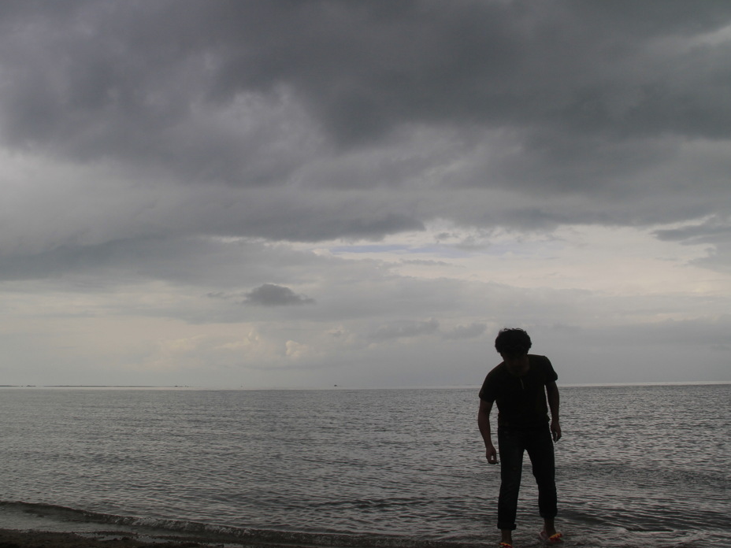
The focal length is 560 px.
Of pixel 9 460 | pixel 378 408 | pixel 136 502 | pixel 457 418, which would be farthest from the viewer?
pixel 378 408

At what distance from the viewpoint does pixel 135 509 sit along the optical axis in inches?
452

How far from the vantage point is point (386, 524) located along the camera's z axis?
997 cm

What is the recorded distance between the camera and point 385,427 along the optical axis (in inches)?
1520

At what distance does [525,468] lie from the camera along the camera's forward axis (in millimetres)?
18073

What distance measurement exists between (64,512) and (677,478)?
50.1 feet

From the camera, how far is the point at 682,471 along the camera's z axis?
1673 cm

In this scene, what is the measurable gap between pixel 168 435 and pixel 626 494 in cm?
2592

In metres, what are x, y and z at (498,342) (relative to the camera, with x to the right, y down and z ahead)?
(1.66, 0.88, 7.09)

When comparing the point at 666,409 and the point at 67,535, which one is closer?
the point at 67,535

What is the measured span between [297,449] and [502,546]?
1730 cm

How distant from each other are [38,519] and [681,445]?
2541cm

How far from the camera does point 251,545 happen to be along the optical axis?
8.58m

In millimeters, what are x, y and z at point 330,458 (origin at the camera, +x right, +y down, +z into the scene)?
(-1303, 6817, 20201)

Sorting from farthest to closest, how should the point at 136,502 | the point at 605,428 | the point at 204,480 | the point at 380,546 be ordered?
the point at 605,428 → the point at 204,480 → the point at 136,502 → the point at 380,546

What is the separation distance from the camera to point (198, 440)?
92.0ft

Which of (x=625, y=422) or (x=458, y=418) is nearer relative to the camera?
(x=625, y=422)

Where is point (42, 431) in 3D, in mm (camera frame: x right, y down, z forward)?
(-20647, 10101, 34373)

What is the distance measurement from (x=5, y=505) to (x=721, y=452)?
2471 cm

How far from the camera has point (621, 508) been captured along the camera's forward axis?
11.2m

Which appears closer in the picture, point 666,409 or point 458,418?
point 458,418

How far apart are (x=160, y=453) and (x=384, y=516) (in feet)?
48.0

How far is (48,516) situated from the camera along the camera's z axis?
36.3ft
